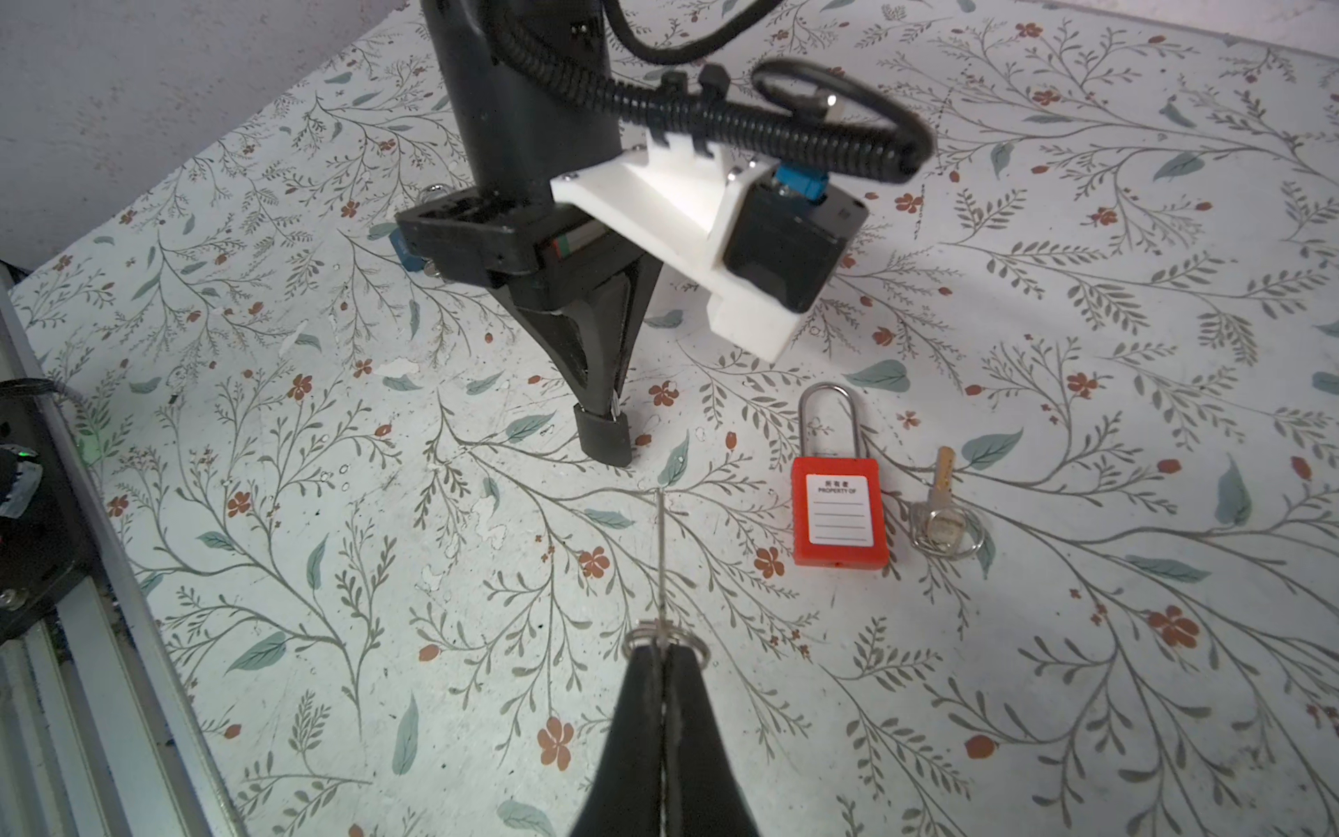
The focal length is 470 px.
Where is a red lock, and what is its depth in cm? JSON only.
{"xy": [834, 486], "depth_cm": 21.8}
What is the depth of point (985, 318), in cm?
26.4
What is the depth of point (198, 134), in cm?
51.7
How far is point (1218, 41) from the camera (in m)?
0.323
